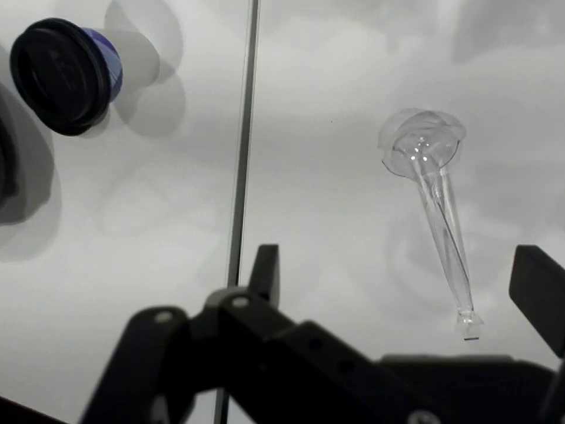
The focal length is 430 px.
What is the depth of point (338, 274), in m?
0.45
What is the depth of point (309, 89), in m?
0.38
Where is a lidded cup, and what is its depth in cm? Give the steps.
Position in the image: (60, 76)
Edge pixels: (28, 105), (105, 38)
Size in pixels = sqrt((105 - 28)**2 + (105 - 38)**2) = 102 px
Actual size ~ 7.9 cm
Depth = focal length * actual size / size in pixels = 430 * 7.9 / 102 = 33.3 cm
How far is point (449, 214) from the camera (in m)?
0.40
